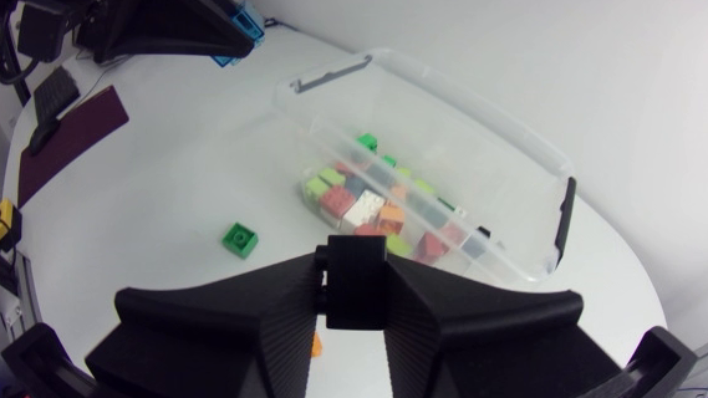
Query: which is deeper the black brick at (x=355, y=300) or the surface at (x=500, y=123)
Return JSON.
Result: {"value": "surface at (x=500, y=123)"}
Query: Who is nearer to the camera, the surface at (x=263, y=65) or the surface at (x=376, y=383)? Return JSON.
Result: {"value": "surface at (x=376, y=383)"}
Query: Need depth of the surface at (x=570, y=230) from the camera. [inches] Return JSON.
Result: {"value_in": 16.5}
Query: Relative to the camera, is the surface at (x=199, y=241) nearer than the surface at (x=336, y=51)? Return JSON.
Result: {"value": true}
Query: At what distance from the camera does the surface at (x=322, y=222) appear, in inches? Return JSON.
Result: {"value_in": 14.4}
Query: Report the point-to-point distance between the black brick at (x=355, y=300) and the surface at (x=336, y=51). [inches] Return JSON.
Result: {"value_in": 29.1}
